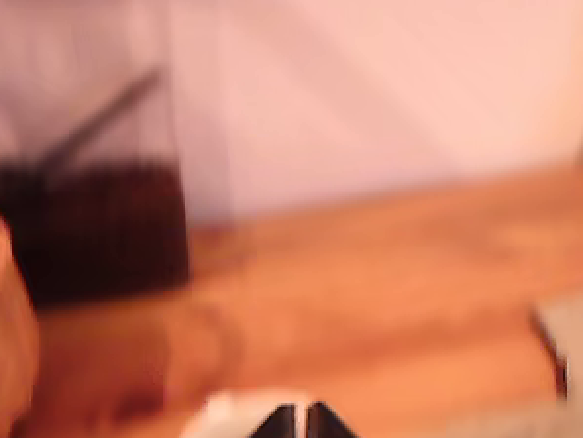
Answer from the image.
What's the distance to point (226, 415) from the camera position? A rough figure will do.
Somewhere near 43 cm.
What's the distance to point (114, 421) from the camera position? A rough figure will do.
Somewhere near 54 cm.
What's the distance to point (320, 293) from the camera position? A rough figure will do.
Somewhere near 65 cm.
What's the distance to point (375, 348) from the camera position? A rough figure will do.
Somewhere near 59 cm.
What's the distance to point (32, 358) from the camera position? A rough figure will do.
Somewhere near 53 cm.
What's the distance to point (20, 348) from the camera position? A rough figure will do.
Somewhere near 51 cm.
